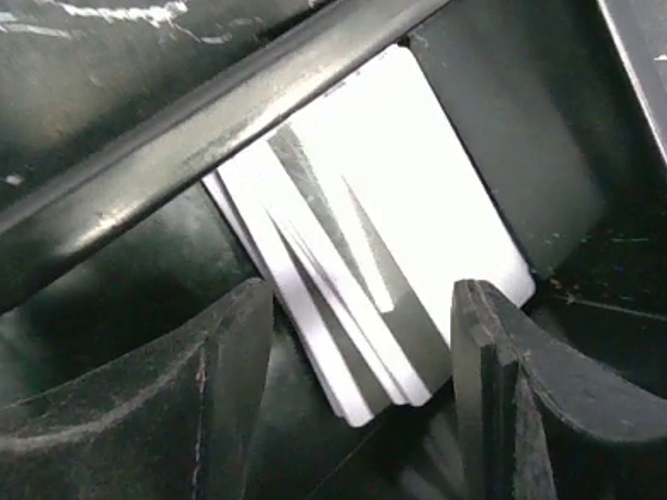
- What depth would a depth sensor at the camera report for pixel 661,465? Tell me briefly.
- Looks like 4.5 centimeters.
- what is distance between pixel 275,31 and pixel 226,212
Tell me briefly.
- That's roughly 5.0 centimeters.
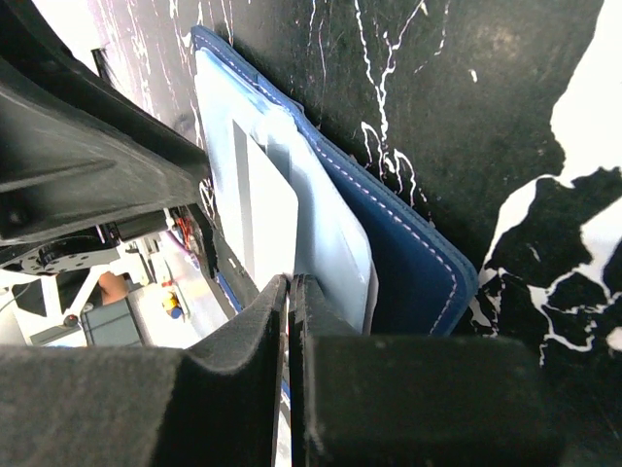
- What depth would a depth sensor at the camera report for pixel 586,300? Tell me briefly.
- Looks like 6.5 centimeters.
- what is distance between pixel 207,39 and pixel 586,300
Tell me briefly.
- That's roughly 16.1 centimeters.
